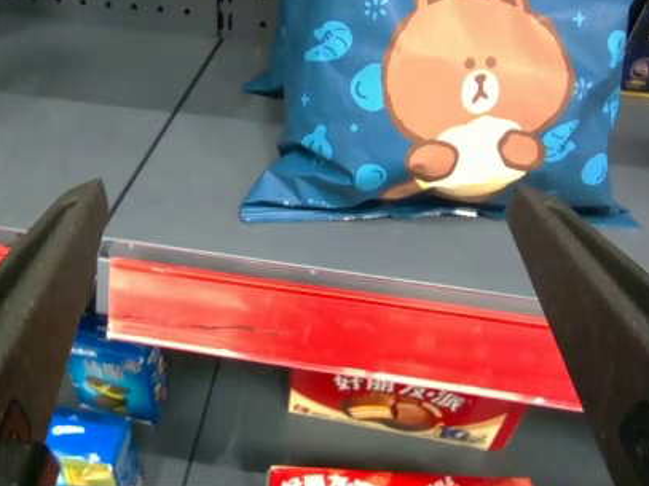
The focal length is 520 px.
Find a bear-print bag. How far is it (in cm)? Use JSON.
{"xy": [444, 72], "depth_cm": 21.0}
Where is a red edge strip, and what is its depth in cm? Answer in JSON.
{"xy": [327, 329], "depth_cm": 23.0}
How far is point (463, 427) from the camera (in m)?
0.542
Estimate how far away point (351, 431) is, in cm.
55.8
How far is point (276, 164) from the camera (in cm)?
25.0
